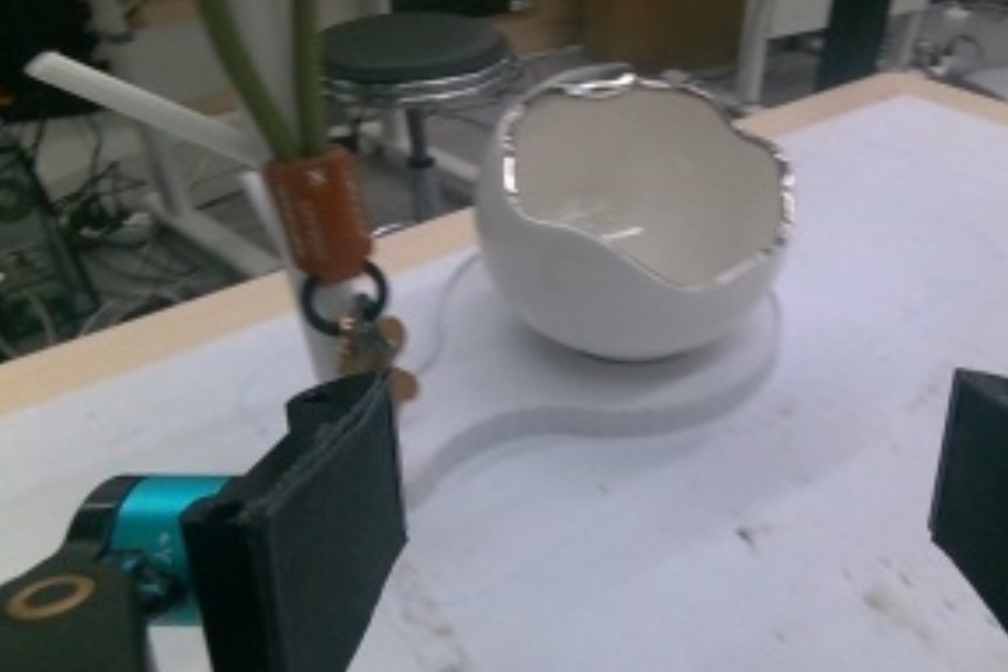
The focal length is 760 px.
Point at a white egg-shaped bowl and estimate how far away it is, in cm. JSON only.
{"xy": [635, 194], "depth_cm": 37.0}
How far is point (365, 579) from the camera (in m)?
0.09
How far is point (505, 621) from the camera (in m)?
0.26
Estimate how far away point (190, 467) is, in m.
0.31
